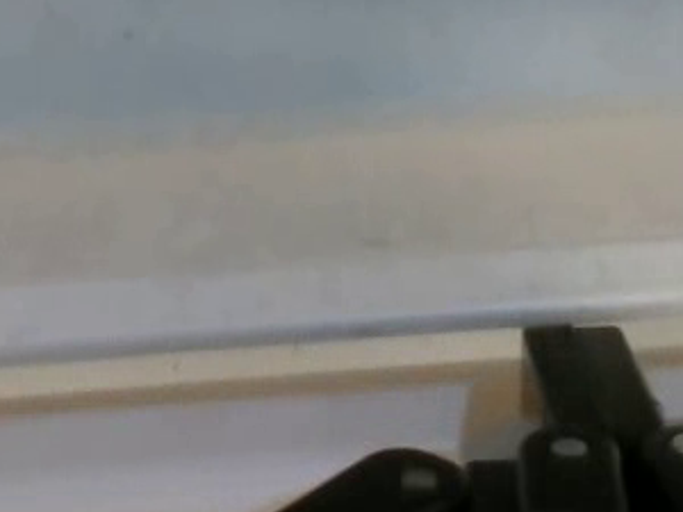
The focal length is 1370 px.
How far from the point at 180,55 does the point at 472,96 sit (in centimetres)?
7.2

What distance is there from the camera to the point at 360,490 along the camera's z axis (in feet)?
0.435

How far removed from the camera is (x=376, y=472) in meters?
0.136

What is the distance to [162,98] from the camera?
32.9cm

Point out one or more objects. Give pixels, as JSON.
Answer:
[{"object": "handle", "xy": [58, 385]}]

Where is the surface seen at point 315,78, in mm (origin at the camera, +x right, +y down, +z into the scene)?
(-6, -43, 332)

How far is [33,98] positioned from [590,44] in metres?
0.137

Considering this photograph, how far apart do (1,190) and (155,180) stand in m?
0.036

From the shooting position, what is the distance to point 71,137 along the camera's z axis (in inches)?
12.82

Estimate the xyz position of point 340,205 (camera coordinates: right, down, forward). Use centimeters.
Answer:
(0.0, -1.2, 32.5)

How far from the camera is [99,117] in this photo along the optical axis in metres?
0.327

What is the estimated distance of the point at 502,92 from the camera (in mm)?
334

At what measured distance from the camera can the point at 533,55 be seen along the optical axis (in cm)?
33.7

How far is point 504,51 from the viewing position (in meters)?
0.337

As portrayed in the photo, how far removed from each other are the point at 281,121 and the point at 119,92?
4.0cm
